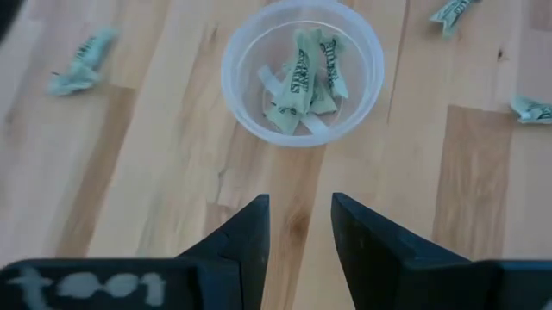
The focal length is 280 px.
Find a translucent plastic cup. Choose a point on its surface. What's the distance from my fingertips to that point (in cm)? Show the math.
Where the fingertips would meet: pixel (303, 206), depth ≈ 11.0 cm
Translucent plastic cup: pixel (261, 44), depth ≈ 21.2 cm
Ahead = object depth − fingertip depth = 21.2 − 11.0 = 10.2 cm
Right of the fingertips ≈ -2.2 cm
Down from the fingertips ≈ -10.6 cm
Distance = √(ahead² + right² + down²) = √(10.2² + (-2.2)² + (-10.6)²) = 14.9 cm
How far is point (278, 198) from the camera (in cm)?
22.0
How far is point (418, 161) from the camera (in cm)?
21.2
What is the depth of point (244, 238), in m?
0.07
